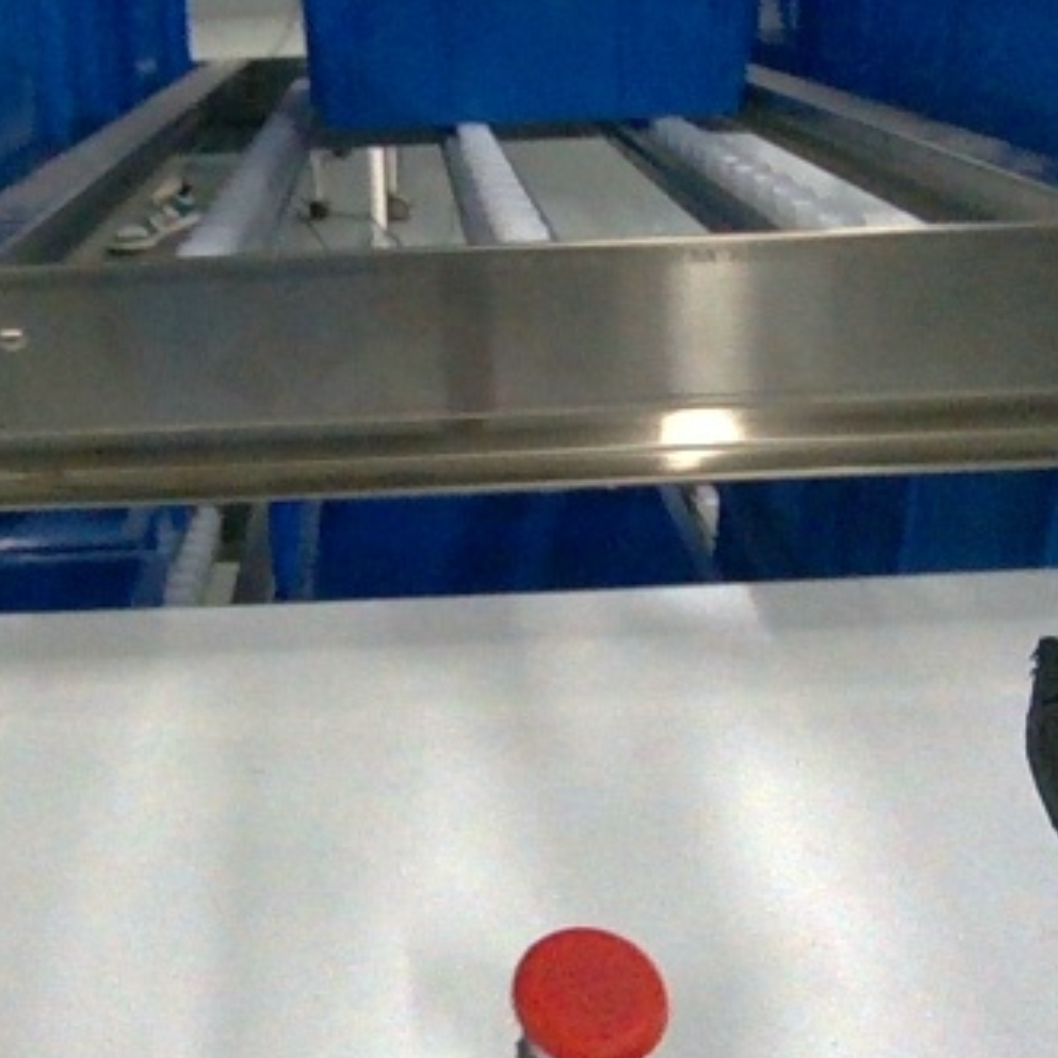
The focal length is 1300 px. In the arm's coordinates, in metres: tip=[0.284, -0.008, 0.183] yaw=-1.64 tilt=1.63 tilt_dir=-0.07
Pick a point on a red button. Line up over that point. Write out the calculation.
Red button: pixel (592, 1014)
Going straight down, the gripper lands: below the picture
Gap right in the picture ~ 0.032 m
Gap up in the picture ~ 0.134 m
Picture right, in the arm's axes = (cos(yaw), sin(yaw)) = (cos(-1.64), sin(-1.64)) = (-0.069, -0.998)
Picture up, in the arm's axes = (-sin(yaw), cos(yaw)) = (0.998, -0.069)
Move = gap right * picture right + gap up * picture up = 0.032 * (-0.069, -0.998) + 0.134 * (0.998, -0.069) = (0.132, -0.041) m
Goal = tip + move = (0.284, -0.008) + (0.132, -0.041) = (0.416, -0.049) m
Length of the move = sqrt(0.132**2 + (-0.041)**2) = 0.138 m
Lined up already (within 0.02 m)? 0.138 >= 0.02, so no
